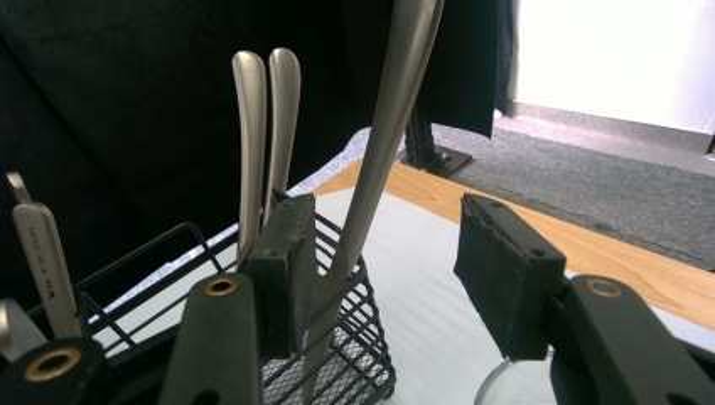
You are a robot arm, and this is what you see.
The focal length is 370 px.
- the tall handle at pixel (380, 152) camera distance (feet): 0.4
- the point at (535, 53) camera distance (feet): 5.1
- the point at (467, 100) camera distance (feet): 4.3
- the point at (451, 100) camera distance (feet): 4.4
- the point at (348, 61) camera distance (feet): 4.3
